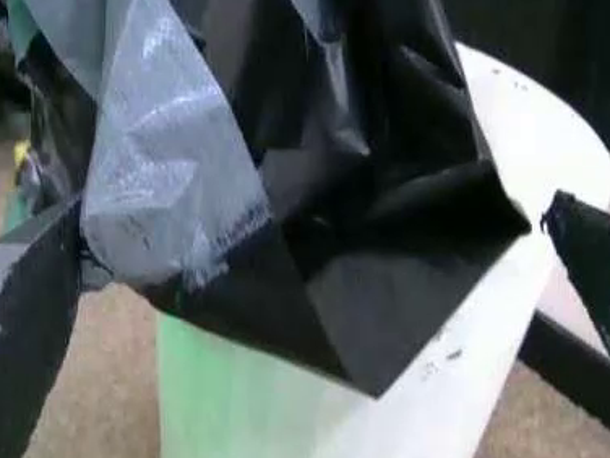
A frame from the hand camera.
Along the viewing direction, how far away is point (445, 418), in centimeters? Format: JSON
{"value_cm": 25.9}

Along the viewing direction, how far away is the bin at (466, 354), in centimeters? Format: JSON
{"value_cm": 24.2}

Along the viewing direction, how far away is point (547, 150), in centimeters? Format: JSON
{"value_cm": 32.4}

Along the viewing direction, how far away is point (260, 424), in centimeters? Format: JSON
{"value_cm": 25.7}

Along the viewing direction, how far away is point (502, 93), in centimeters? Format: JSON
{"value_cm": 36.0}

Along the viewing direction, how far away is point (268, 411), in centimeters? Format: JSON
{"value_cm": 25.1}

